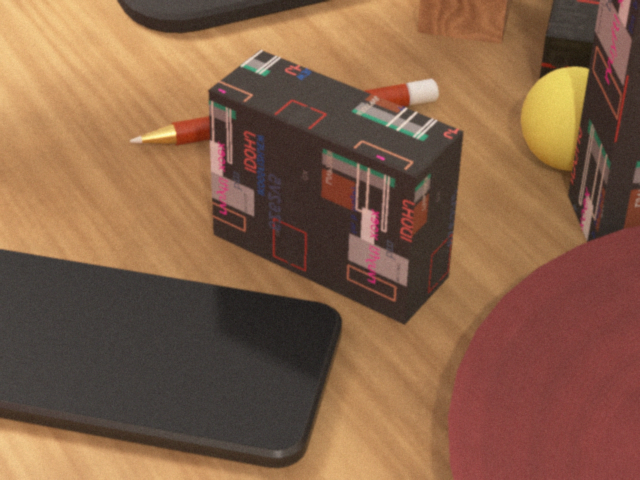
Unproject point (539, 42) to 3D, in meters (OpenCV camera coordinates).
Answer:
(0.096, -0.086, 0.653)

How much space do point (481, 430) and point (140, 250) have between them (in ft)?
0.51

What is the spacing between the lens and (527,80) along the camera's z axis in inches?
24.84

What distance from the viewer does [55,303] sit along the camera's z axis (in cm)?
51.1

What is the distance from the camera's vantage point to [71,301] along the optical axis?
51.1 centimetres

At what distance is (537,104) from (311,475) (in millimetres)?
180

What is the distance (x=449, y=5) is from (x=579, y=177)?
0.13 m

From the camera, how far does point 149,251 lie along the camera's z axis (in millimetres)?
544

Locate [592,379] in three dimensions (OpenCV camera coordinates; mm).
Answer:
(89, 45, 488)

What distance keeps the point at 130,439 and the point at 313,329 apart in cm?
7.3

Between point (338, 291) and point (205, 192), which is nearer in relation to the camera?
point (338, 291)

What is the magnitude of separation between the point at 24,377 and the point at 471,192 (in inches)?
7.42

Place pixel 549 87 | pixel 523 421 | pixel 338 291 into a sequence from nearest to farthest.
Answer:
pixel 523 421
pixel 338 291
pixel 549 87

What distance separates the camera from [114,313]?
19.98 inches

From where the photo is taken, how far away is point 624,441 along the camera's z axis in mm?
474

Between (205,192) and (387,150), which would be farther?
(205,192)

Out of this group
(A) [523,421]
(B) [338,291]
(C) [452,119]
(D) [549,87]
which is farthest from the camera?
(C) [452,119]

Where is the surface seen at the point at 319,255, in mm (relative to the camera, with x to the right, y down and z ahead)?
(0, 5, 522)

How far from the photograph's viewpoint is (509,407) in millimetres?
466

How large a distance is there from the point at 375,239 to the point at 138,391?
93 millimetres

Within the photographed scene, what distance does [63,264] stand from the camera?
1.725 ft

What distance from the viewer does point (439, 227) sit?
0.51 meters
